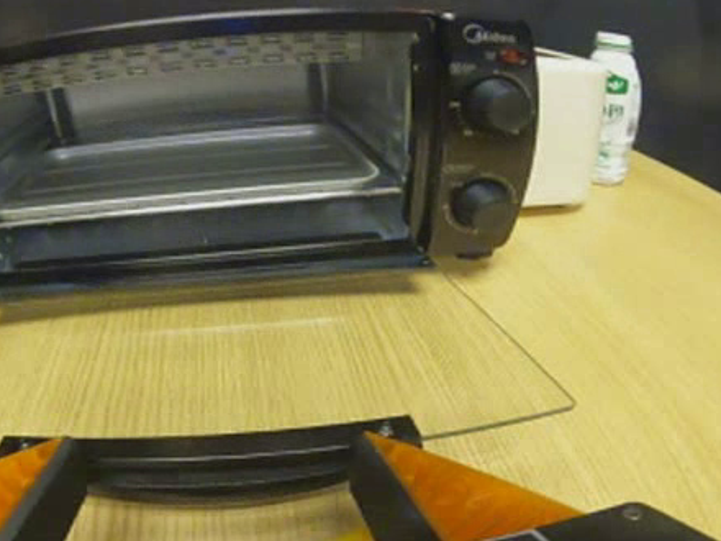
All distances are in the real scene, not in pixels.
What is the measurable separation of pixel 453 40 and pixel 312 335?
0.187 meters

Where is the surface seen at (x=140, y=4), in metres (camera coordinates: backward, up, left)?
(-0.653, 0.459, 0.299)

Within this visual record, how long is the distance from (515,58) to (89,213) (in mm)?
248

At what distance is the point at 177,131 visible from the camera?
1.328 feet

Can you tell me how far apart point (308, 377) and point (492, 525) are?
0.163m

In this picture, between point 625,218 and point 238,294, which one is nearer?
point 238,294

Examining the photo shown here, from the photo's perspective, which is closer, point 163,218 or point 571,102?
point 163,218

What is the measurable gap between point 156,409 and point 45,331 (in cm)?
10.2

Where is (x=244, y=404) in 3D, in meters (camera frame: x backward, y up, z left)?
(-0.232, -0.070, 0.050)

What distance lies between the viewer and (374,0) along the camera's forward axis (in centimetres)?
72.8

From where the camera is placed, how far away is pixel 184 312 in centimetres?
29.0

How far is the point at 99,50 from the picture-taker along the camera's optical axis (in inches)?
7.95

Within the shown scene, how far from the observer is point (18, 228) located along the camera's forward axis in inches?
10.41

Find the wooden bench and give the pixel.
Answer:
(697, 309)

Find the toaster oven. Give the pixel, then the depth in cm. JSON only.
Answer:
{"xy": [205, 146], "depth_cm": 36.6}

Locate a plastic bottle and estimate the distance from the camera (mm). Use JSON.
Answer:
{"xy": [615, 107], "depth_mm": 459}

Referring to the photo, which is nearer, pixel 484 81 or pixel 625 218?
pixel 484 81

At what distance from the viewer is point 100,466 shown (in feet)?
0.492

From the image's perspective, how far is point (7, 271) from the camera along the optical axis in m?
0.270

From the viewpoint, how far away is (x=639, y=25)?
801 mm
